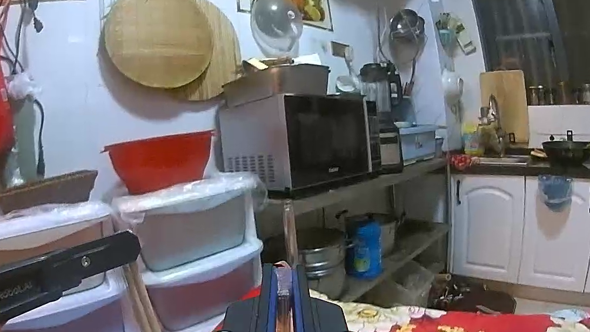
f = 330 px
the microwave measured width:
26 centimeters
length of the microwave:
50 centimeters
